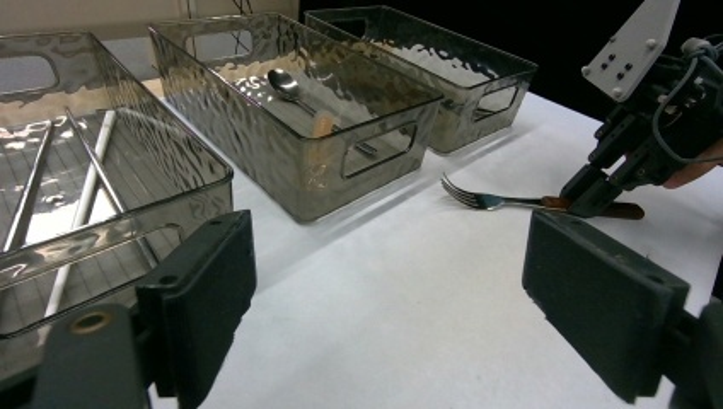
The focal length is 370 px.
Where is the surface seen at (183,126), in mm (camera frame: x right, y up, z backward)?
(-112, 49, -231)

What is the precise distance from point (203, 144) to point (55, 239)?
0.091 meters

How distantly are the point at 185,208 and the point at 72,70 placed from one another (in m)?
0.259

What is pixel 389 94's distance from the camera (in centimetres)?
36.7

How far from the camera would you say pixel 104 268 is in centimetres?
22.8

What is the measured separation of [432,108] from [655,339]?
27.4 centimetres

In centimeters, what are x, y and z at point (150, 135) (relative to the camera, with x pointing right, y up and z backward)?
(-16.7, 5.5, -29.2)

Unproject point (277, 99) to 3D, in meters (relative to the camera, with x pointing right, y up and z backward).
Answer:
(-0.099, 0.125, -0.436)

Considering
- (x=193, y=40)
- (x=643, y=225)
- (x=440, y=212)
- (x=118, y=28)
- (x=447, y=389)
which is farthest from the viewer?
(x=118, y=28)

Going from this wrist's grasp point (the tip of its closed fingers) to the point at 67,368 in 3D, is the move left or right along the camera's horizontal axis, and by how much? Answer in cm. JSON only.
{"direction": "left", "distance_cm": 4.9}

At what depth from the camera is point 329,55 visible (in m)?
0.409

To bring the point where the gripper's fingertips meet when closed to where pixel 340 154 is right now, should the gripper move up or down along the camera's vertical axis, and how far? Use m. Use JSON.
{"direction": "up", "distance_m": 0.043}

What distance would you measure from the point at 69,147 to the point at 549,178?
17.93 inches

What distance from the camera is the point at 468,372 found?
0.697ft

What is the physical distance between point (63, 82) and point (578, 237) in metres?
0.426

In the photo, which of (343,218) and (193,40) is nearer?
(343,218)

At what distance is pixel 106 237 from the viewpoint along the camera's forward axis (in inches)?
6.49

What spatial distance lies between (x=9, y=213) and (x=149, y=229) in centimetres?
15.8

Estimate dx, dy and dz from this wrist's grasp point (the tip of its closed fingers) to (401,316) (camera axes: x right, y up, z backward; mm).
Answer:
(16, -63, -122)

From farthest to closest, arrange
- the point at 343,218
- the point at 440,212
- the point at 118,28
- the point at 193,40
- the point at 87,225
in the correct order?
the point at 118,28 > the point at 193,40 > the point at 440,212 > the point at 343,218 > the point at 87,225

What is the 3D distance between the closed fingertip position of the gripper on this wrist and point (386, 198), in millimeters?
213

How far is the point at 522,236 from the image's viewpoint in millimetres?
312

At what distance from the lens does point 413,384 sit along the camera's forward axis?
0.667 ft

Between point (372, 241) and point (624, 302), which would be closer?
point (624, 302)

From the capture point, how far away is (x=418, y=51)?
54.3 cm

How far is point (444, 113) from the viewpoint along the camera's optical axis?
14.54 inches

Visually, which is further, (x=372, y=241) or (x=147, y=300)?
(x=372, y=241)
